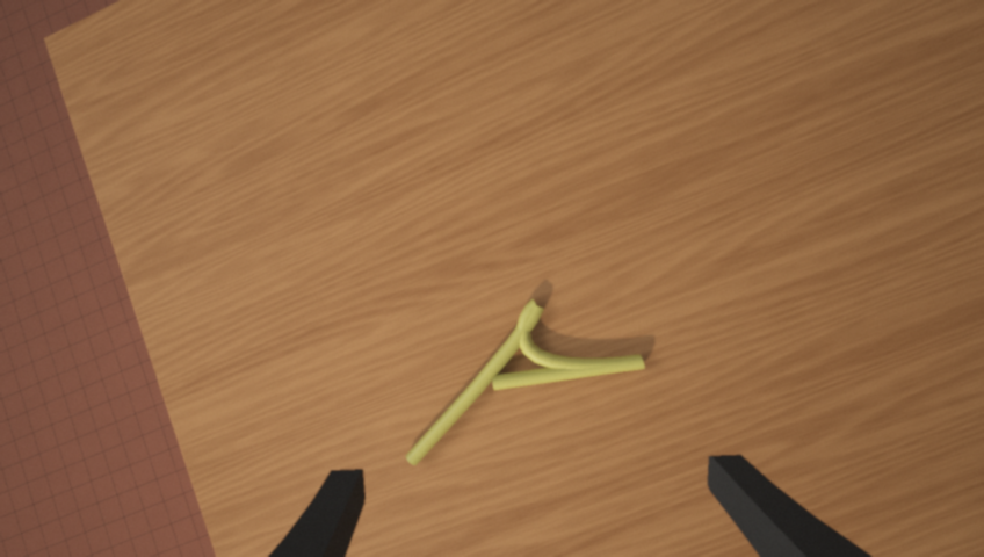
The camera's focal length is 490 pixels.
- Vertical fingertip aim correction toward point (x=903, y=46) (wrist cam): up
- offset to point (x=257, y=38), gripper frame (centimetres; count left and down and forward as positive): 12, -13, 16
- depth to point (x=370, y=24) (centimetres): 22
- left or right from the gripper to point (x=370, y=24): left
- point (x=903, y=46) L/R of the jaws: right
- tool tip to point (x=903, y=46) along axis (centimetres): 12
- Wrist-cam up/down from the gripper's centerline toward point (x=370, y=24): up
